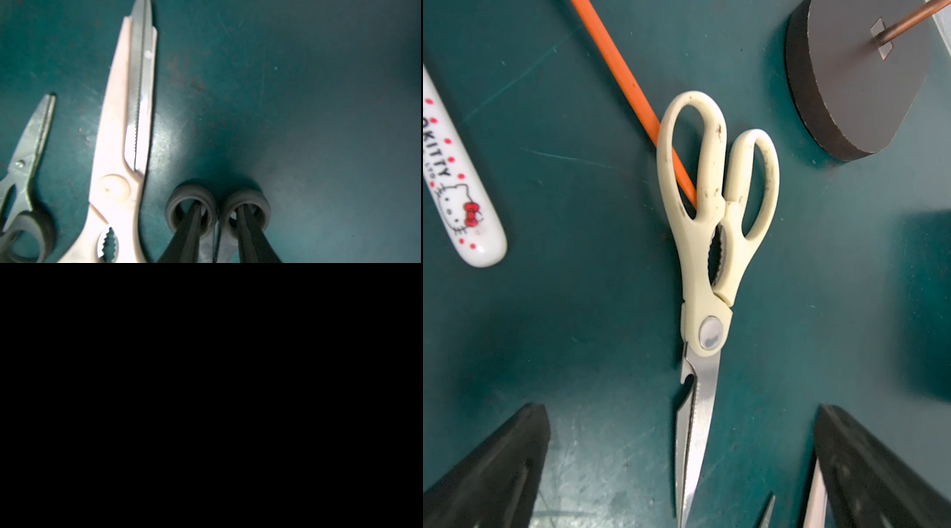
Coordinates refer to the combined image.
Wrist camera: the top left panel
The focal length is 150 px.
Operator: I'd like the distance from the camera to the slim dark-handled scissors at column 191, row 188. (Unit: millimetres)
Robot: 90 millimetres
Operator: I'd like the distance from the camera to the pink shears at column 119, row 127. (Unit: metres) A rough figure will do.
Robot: 0.08 metres
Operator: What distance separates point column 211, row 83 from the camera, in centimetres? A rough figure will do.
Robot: 8 centimetres
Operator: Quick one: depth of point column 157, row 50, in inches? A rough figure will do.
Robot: 3 inches
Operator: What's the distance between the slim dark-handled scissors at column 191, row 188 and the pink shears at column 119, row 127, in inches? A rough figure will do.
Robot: 2 inches
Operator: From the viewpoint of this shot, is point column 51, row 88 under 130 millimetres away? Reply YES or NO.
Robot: YES
